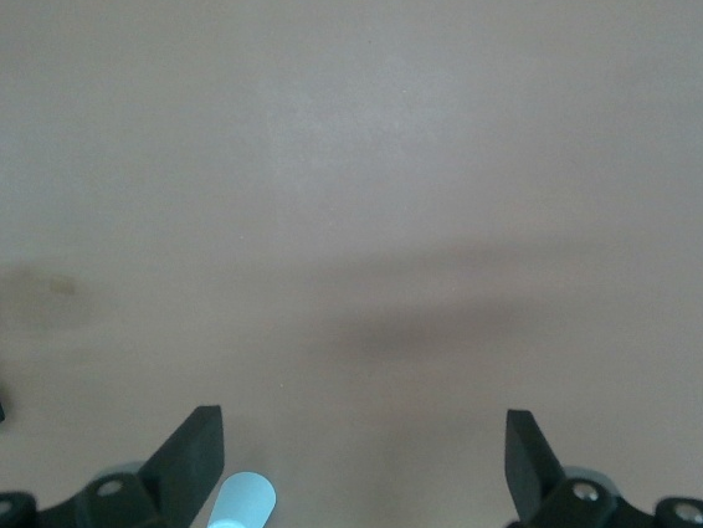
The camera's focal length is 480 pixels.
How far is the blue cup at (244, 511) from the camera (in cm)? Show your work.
Actual size ≈ 7.0 cm
Opposite edges: (215, 500), (267, 520)
Apparent size = sqrt((267 - 215)^2 + (520 - 500)^2) = 56 px
Distance from the camera = focal length * actual size / apparent size = 480 * 7.0 / 56 = 60.0 cm
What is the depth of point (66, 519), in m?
0.103
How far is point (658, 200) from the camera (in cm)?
59.7
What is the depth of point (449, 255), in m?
0.603
